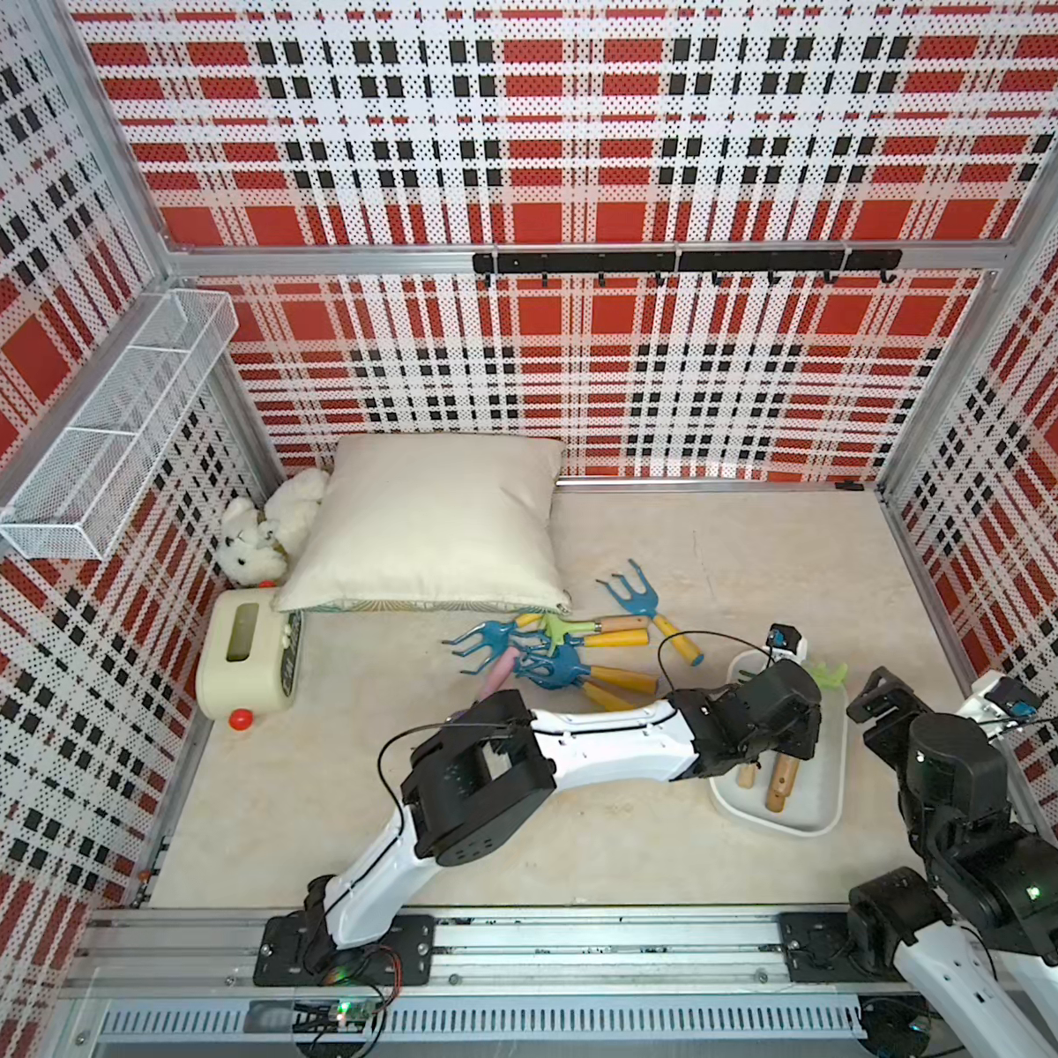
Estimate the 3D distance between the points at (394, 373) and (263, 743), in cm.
62.1
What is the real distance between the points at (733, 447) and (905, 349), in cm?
32.6
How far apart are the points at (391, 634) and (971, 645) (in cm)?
93.9
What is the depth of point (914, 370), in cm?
109.0
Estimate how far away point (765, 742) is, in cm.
70.0
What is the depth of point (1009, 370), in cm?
95.6
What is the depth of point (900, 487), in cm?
124.3
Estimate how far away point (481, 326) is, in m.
1.03
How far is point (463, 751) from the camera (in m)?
0.53
